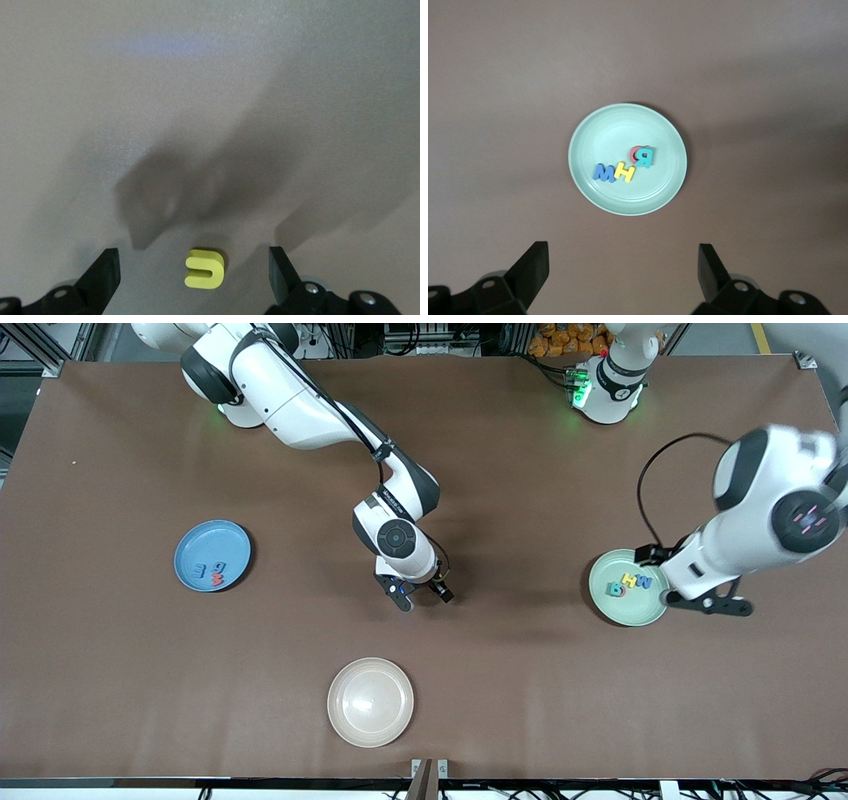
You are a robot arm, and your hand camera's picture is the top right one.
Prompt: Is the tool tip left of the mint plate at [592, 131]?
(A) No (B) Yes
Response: A

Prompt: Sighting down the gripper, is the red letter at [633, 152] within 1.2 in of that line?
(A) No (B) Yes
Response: A

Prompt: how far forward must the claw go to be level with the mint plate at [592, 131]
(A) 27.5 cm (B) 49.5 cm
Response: A

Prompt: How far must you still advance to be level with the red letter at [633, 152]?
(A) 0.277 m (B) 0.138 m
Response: A

